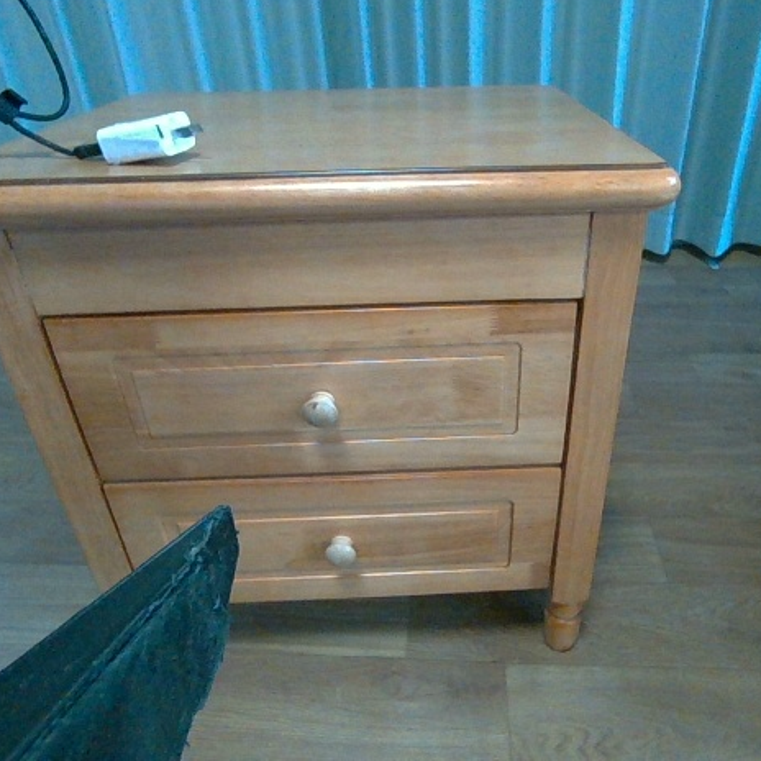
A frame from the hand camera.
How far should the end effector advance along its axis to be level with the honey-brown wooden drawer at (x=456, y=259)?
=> 0.333 metres.
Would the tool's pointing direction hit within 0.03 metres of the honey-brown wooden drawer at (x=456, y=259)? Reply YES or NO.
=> NO.
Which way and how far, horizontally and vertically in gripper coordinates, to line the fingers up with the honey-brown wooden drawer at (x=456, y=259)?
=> 0.001 metres right and 0.079 metres down.
